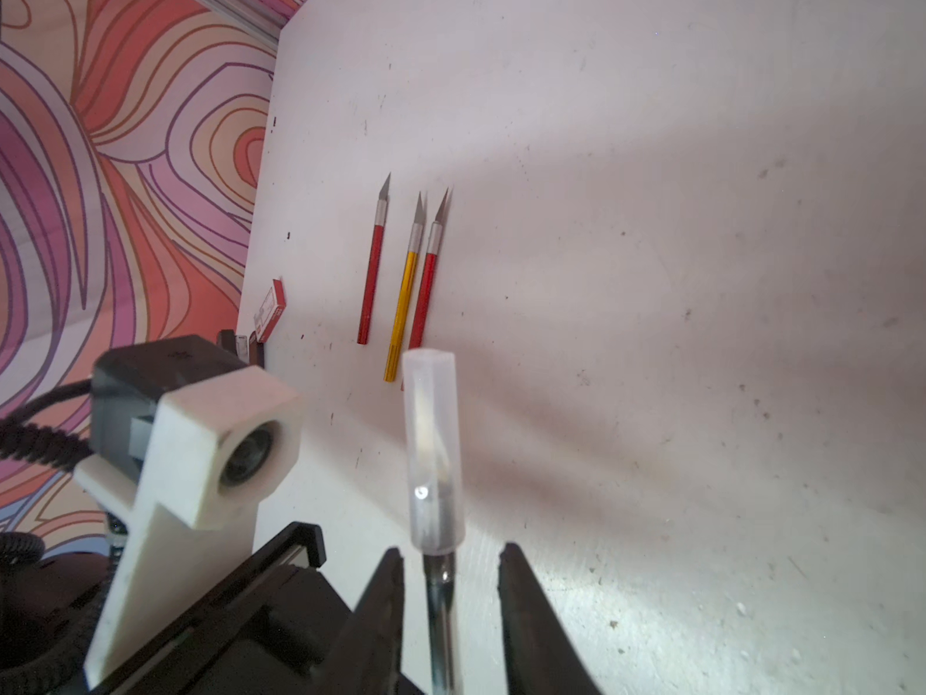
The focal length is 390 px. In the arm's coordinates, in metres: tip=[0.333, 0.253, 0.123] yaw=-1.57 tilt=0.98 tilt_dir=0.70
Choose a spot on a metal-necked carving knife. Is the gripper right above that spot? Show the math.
Metal-necked carving knife: pixel (441, 606)
Where the gripper would land: (457, 567)
Error right in the picture ≈ -0.004 m
Error up in the picture ≈ -0.008 m
Picture right, in the arm's axes = (cos(yaw), sin(yaw)) = (cos(-1.57), sin(-1.57)) = (0.001, -1.000)
Picture up, in the arm's axes = (-sin(yaw), cos(yaw)) = (1.000, 0.001)
Move = error right * picture right + error up * picture up = -0.004 * (0.001, -1.000) + (-0.008) * (1.000, 0.001) = (-0.008, 0.004) m
Target = tip + move = (0.333, 0.253) + (-0.008, 0.004) = (0.325, 0.257) m
Length of the move = sqrt((-0.008)^2 + 0.004^2) = 0.009 m
Lined up (within 0.02 m)? 0.009 < 0.02, so yes
